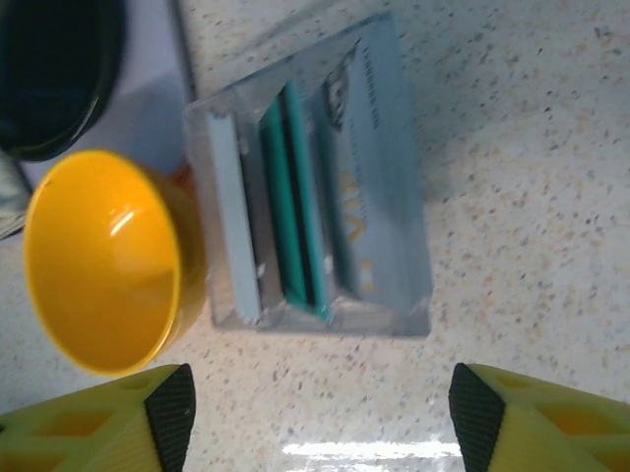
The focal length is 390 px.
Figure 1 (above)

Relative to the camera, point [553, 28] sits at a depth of 15.3 centimeters.
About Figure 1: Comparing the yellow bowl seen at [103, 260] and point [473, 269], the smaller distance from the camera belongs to point [473, 269].
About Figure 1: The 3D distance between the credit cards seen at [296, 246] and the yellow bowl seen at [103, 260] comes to 13.9 centimeters.
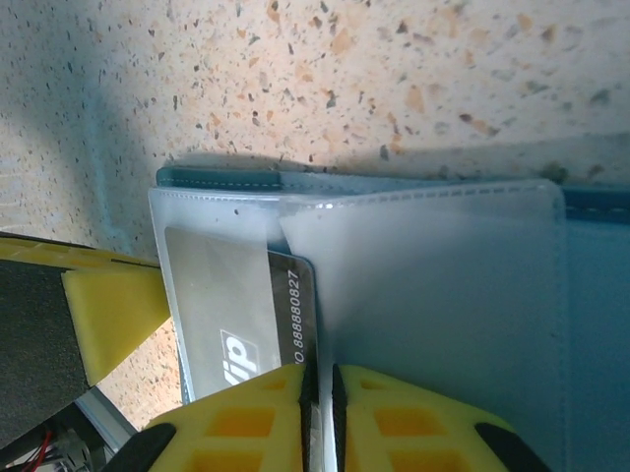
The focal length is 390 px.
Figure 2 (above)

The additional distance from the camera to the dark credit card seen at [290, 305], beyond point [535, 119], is 2.9 centimeters.
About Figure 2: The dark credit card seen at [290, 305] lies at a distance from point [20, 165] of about 22.7 centimeters.
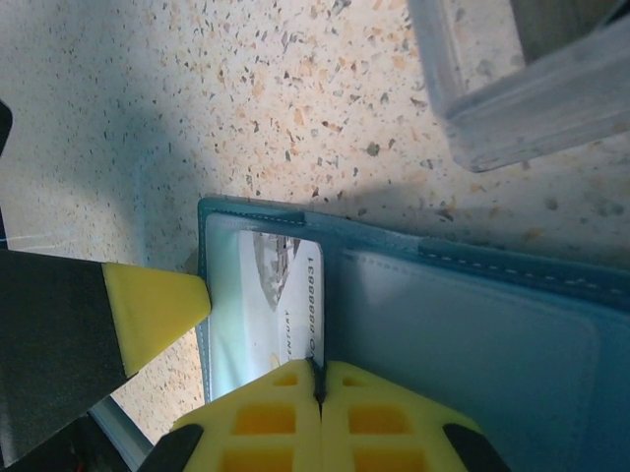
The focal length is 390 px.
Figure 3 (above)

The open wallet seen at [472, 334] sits 7.9 centimeters from the camera.
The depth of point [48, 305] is 10.9 centimeters.
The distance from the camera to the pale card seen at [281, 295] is 10.9 centimeters.
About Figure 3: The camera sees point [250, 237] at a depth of 12.2 centimeters.
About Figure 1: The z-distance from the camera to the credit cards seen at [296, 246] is 15.4 centimeters.
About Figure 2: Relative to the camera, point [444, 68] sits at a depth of 6.8 centimeters.
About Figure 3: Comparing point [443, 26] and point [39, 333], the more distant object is point [39, 333].
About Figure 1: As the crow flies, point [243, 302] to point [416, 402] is 10.1 centimeters.
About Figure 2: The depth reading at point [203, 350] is 12.1 centimeters.
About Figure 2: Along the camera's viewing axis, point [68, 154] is 17.9 centimeters out.
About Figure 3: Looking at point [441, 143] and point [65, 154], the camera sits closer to point [441, 143].
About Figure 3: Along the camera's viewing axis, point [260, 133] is 12.4 centimeters out.
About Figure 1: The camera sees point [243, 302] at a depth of 15.5 centimeters.
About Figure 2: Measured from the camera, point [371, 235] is 7.6 centimeters away.
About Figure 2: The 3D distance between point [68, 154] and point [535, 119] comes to 19.3 centimeters.
